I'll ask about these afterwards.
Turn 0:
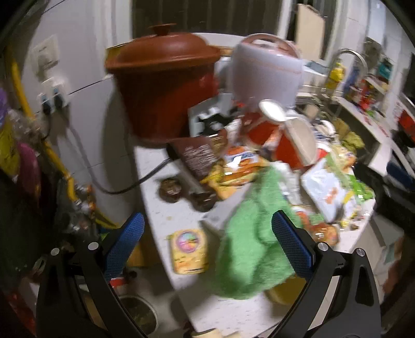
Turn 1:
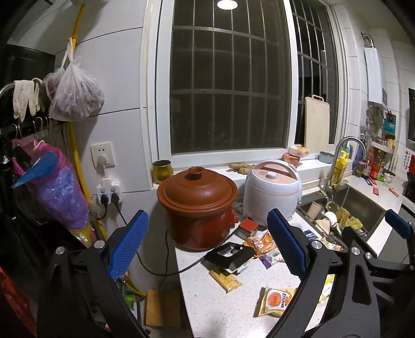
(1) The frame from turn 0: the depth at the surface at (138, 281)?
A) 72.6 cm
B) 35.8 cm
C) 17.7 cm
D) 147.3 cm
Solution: A
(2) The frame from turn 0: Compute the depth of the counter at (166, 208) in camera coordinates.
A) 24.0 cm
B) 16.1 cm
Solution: A
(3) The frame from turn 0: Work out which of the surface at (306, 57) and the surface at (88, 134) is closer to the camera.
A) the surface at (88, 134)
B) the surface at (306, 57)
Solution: A
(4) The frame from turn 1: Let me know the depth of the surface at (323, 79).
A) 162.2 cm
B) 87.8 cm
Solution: B
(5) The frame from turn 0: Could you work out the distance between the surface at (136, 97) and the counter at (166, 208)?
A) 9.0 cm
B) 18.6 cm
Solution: B
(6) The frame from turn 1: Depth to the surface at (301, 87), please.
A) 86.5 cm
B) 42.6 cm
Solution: A
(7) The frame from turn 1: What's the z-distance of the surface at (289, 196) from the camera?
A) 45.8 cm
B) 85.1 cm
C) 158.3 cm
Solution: A
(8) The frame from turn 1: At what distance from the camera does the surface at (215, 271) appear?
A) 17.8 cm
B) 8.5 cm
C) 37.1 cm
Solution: C
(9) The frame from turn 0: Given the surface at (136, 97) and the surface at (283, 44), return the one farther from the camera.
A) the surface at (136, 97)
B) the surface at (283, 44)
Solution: B
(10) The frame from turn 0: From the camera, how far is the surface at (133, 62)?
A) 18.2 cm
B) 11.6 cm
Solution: A
